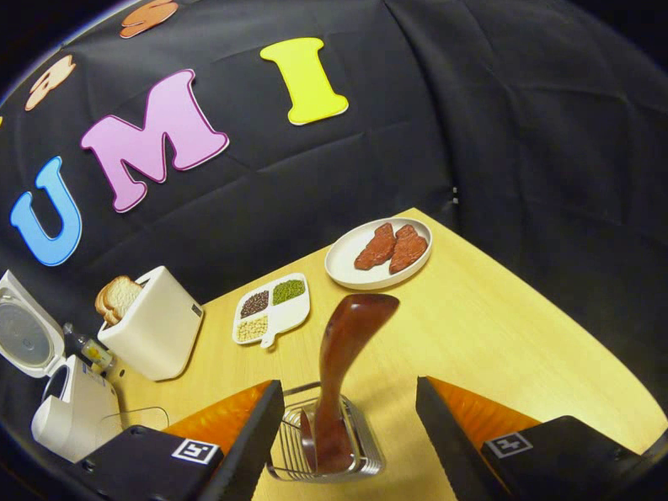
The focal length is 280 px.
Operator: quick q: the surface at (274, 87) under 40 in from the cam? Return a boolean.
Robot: true
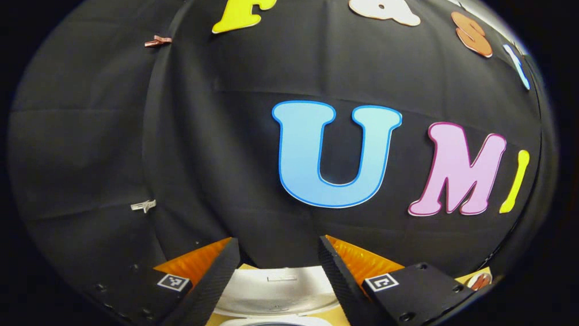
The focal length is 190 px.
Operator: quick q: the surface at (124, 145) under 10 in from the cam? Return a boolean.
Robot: false
